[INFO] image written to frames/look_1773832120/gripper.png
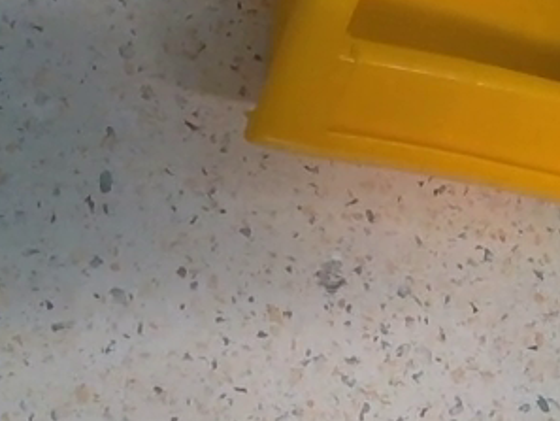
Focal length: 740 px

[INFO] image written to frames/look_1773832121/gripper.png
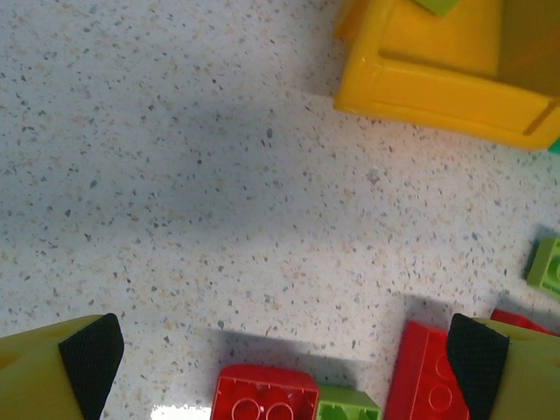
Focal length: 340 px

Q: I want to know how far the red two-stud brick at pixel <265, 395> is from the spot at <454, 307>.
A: 11.9 centimetres.
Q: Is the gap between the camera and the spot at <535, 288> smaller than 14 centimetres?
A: No.
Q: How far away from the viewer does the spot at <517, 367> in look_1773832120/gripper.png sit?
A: 21.3 centimetres.
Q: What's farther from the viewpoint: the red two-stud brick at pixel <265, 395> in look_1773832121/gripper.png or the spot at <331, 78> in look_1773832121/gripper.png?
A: The spot at <331, 78> in look_1773832121/gripper.png.
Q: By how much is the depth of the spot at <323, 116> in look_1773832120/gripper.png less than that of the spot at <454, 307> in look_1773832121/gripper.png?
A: 3.3 centimetres.
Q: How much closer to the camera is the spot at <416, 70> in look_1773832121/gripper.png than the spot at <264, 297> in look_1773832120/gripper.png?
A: 3.4 centimetres.
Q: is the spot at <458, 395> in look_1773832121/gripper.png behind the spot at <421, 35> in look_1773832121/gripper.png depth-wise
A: No.
